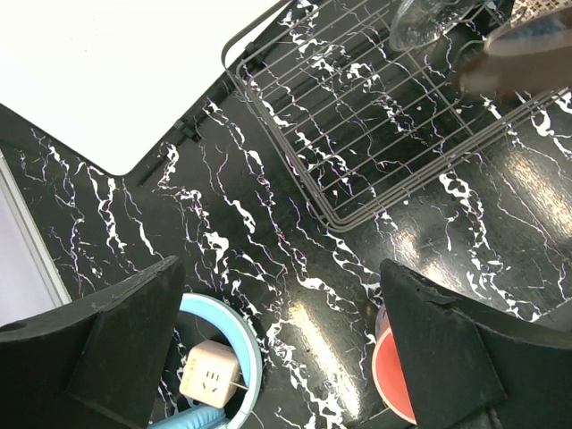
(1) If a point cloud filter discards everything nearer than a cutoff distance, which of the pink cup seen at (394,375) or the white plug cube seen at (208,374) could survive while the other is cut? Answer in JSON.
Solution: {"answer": "the white plug cube"}
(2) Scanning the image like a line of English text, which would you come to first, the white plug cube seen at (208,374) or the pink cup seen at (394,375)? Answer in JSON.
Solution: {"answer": "the white plug cube"}
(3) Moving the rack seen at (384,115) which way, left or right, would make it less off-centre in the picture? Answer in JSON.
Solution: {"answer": "left"}
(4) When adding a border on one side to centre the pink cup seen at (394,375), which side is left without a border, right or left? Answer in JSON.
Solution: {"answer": "left"}
